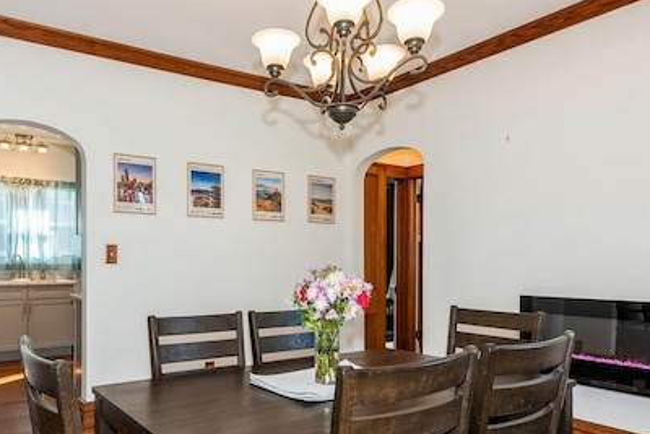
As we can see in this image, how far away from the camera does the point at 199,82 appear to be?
4.01 metres

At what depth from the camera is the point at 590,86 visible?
344 centimetres

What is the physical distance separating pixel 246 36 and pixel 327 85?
1309 mm

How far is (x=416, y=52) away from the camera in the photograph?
2.09 m

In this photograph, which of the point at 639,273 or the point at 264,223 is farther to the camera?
the point at 264,223

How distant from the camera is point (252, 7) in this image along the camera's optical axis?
3.17 metres

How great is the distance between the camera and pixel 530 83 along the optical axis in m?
3.72

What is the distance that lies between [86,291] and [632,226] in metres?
3.41

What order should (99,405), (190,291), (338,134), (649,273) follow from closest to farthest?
(99,405)
(649,273)
(190,291)
(338,134)

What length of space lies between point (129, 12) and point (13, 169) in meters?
3.79

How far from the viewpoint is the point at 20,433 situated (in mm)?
3185

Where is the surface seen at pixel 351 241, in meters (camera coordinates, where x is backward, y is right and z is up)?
(-4.86, 0.23, -0.24)

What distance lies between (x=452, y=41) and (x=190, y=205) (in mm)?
2215

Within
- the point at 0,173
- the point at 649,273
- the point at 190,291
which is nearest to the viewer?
the point at 649,273

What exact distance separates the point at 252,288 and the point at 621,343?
2515 mm

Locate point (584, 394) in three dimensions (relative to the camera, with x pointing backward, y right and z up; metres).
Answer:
(-3.34, 1.59, -1.11)

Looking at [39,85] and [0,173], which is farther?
[0,173]

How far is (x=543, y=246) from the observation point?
141 inches

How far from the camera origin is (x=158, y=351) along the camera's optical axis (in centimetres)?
214

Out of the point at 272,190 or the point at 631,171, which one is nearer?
the point at 631,171

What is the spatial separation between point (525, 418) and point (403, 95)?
3.35 m

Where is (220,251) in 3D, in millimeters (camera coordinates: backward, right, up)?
(-4032, -854, -276)

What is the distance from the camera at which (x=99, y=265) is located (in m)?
3.39
